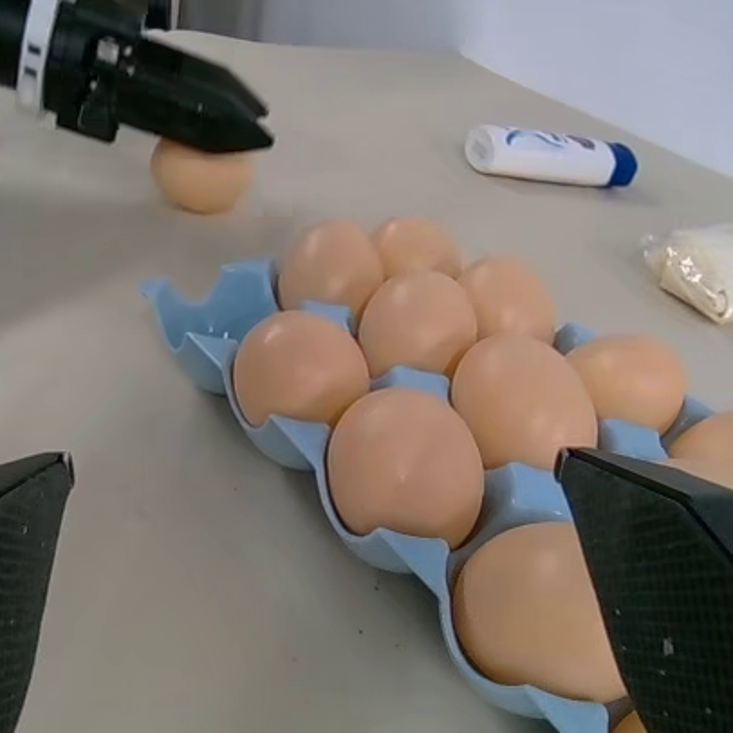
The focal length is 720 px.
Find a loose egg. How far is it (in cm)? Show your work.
Location: (199, 172)
Endpoints: (151, 172), (247, 187)
Apparent size = √((247 − 151)² + (187 − 172)²) = 97 px
Real size ≈ 4.9 cm
Distance from the camera = focal length × real size / apparent size = 720 × 4.9 / 97 = 36.4 cm
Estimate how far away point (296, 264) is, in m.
0.272
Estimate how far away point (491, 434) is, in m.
0.211
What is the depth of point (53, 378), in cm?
25.1
